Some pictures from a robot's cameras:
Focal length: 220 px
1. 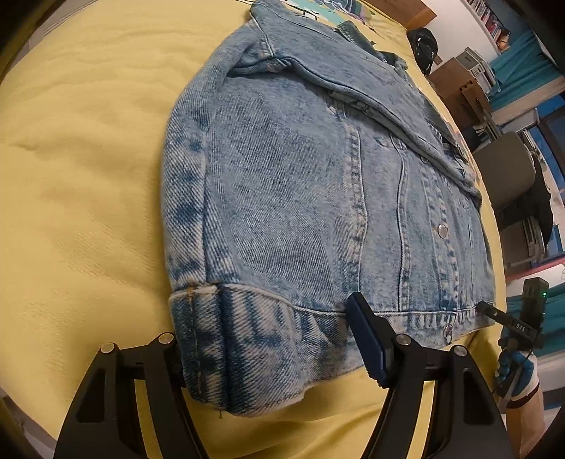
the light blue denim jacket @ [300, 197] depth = 12.9 centimeters
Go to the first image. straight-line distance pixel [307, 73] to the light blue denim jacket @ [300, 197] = 12.7 centimeters
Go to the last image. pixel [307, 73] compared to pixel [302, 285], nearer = pixel [302, 285]
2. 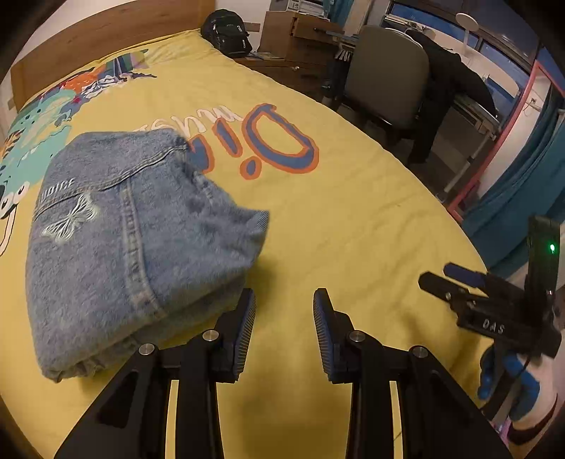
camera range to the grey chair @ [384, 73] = 66.8 centimeters
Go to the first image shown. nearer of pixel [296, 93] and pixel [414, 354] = pixel [414, 354]
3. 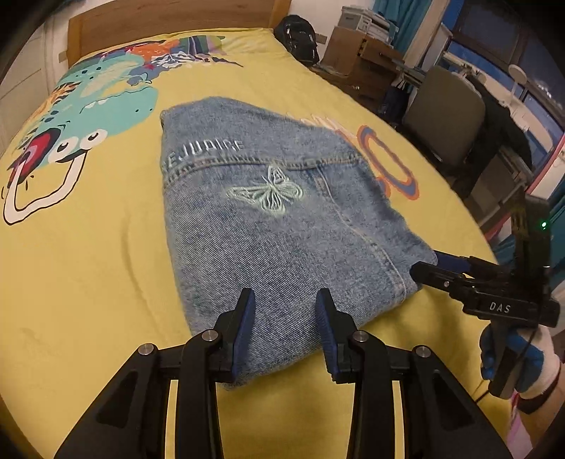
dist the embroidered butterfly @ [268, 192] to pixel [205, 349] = 13.7 centimeters
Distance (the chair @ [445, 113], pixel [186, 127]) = 111.6 centimeters
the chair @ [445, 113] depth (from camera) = 69.1 centimeters
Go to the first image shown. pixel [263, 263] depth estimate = 10.9 centimeters
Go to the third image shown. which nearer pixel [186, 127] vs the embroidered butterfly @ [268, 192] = the embroidered butterfly @ [268, 192]
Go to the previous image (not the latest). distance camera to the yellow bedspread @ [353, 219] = 27.0 centimeters
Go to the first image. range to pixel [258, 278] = 10.4 centimeters
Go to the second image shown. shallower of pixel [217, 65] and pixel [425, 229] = pixel [425, 229]
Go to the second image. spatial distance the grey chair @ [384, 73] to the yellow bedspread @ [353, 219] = 87.2 centimeters
